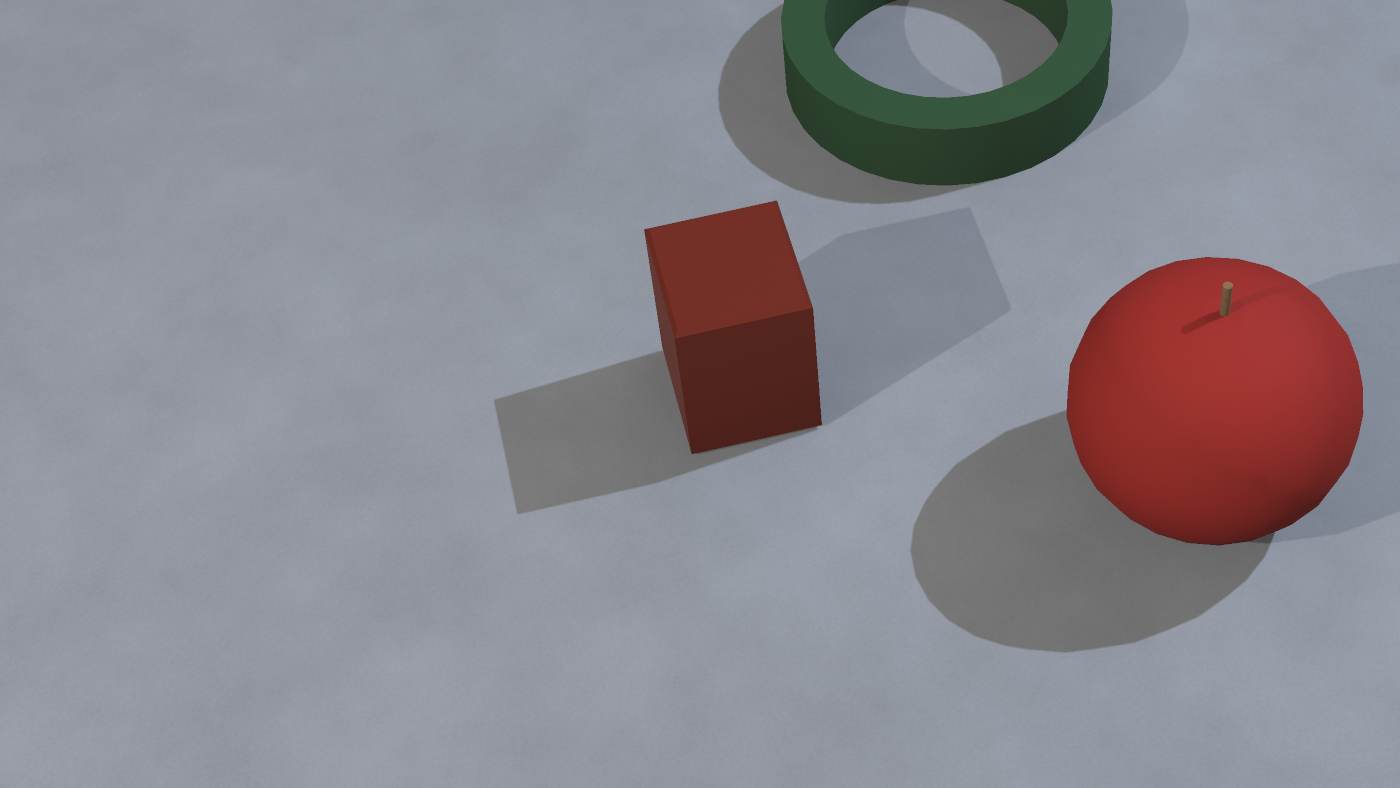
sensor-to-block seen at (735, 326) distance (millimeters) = 614
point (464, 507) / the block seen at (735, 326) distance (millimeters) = 97
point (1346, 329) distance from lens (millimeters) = 661
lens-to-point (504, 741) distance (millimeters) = 599
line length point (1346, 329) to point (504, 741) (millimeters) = 267
